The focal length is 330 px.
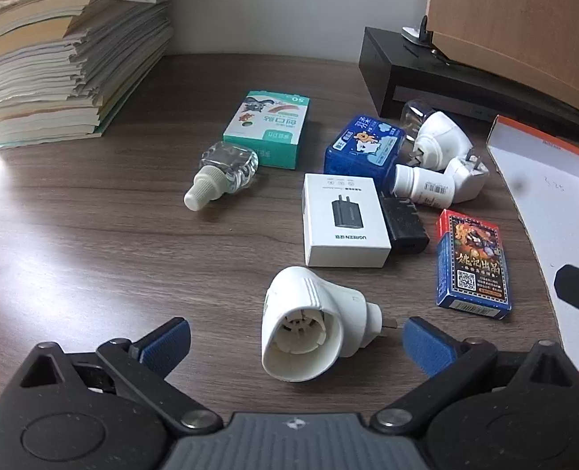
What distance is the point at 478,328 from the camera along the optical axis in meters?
0.21

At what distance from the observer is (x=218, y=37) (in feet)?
1.68

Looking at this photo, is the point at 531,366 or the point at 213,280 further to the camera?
the point at 213,280

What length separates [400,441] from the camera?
0.05 m

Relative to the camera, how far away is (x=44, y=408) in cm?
5.1

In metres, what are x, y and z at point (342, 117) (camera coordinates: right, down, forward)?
(0.064, -0.145, 0.386)

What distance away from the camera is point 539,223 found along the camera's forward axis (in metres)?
0.29

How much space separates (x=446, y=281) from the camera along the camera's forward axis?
22.1 centimetres

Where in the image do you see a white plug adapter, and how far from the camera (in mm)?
(468,173), 270 mm

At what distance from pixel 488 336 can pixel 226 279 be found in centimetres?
19.9

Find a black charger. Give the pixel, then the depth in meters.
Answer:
[404, 226], 0.245 meters

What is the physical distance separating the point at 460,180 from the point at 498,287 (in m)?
0.11

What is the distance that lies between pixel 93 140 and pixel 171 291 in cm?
24.3

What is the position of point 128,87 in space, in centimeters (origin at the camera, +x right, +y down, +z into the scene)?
(-22.3, -20.5, 38.7)

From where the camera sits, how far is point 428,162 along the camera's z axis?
305mm

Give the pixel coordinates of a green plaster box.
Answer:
(269, 128)

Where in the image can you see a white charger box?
(344,219)

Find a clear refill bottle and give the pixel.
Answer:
(224, 173)

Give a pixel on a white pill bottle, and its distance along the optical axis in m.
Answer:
(424,186), 0.271 m

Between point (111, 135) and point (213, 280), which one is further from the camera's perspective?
point (111, 135)

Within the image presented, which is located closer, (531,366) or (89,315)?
(531,366)

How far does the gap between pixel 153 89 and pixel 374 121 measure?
0.31m

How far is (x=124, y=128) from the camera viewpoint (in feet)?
1.14
